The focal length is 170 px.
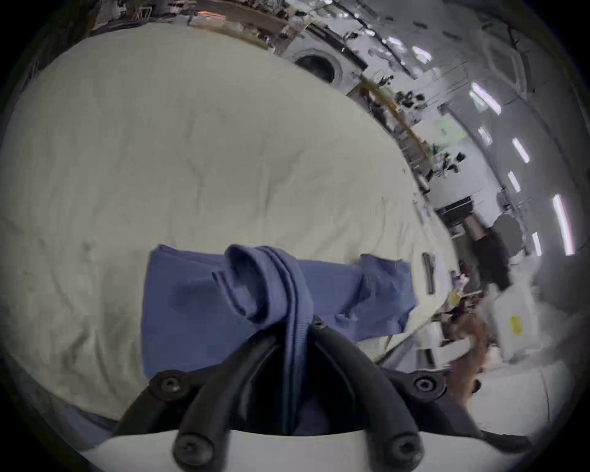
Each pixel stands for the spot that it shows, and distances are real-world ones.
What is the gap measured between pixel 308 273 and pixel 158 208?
191 mm

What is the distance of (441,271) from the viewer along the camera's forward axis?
2.182 ft

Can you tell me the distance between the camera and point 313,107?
43.5 cm

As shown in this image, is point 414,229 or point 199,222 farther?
point 414,229

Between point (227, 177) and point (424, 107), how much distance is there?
24.615 feet

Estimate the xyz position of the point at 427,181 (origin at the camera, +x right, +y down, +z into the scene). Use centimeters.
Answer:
(323.2, -134.2, 333.8)

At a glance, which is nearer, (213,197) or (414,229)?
(213,197)

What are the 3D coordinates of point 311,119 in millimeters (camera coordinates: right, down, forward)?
(42, -307, 392)

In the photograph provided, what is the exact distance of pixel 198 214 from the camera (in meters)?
0.18

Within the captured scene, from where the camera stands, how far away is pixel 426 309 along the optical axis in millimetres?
463

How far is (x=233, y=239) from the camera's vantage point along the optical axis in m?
0.19

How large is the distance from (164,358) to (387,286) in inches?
12.24

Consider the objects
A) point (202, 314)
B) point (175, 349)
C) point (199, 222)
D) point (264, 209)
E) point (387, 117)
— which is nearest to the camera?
point (175, 349)

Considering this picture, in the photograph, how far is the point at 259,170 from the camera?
0.24 m

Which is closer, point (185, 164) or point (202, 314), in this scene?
point (202, 314)

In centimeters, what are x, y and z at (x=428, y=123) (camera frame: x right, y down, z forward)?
(163.7, -139.4, 143.2)

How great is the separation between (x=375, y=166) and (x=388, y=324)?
0.50m

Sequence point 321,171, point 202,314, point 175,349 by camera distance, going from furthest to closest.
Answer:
1. point 321,171
2. point 202,314
3. point 175,349

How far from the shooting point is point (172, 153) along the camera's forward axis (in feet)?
0.56

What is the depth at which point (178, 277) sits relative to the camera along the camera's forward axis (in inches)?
5.46

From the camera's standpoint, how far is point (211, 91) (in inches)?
9.15

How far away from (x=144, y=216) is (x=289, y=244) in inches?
7.17

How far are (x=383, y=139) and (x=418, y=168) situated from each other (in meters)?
3.70
